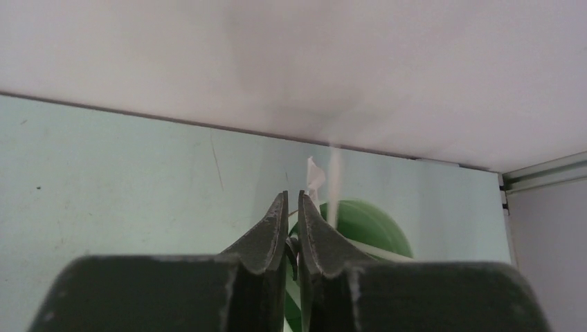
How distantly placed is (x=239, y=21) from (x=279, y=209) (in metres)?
0.148

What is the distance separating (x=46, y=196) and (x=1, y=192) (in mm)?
35

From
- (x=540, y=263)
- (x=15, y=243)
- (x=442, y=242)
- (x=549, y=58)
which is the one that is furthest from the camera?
(x=540, y=263)

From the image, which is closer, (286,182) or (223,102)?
(223,102)

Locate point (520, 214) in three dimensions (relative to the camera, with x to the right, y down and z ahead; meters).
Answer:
(0.370, 0.080, 0.488)

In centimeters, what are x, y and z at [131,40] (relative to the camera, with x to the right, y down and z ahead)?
(-12.5, -9.5, 22.4)

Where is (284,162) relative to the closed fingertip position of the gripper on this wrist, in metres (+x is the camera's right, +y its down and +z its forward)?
(-0.013, -0.021, 0.219)

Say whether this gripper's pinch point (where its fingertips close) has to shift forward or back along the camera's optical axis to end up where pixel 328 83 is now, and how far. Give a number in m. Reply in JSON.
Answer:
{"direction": "forward", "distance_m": 0.121}

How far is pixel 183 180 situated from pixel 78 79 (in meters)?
0.136

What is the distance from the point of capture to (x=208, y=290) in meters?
0.031

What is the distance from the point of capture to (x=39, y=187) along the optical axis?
0.946 feet

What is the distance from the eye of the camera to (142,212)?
1.009ft

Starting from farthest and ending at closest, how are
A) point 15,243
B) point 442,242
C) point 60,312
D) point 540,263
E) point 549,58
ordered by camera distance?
1. point 540,263
2. point 442,242
3. point 15,243
4. point 549,58
5. point 60,312

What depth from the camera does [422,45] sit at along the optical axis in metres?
0.219

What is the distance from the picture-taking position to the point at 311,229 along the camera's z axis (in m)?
0.097

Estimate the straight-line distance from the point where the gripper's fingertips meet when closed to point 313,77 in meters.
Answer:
0.148

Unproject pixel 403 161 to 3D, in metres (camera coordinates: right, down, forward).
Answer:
(0.153, -0.007, 0.422)

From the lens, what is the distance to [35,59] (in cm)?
25.0

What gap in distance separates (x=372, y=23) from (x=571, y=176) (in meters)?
0.418

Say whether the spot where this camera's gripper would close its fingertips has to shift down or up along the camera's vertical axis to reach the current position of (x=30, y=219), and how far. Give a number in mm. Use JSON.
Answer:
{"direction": "down", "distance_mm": 34}

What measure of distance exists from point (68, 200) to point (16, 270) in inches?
2.75

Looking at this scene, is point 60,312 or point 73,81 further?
point 73,81

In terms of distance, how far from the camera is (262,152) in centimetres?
36.4

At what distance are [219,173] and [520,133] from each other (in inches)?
14.05

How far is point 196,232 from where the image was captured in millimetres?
317

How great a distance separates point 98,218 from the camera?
11.60 inches
